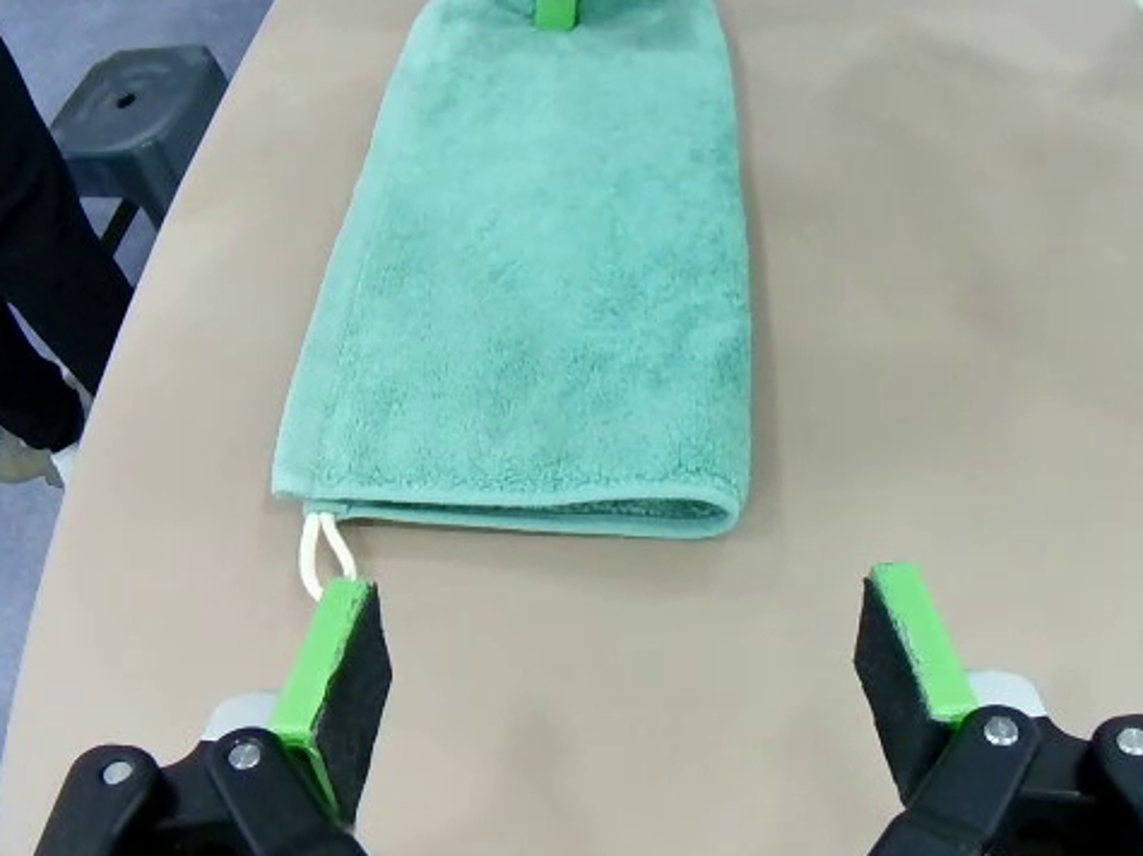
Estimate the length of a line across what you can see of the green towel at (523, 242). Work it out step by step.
True size ~ 18.0 cm
Edge pixels: (342, 232), (746, 256)
Size in pixels = sqrt((746 - 342)**2 + (256 - 232)**2) = 405 px
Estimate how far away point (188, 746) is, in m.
0.252
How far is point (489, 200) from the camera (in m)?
0.385
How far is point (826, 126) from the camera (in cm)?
42.3
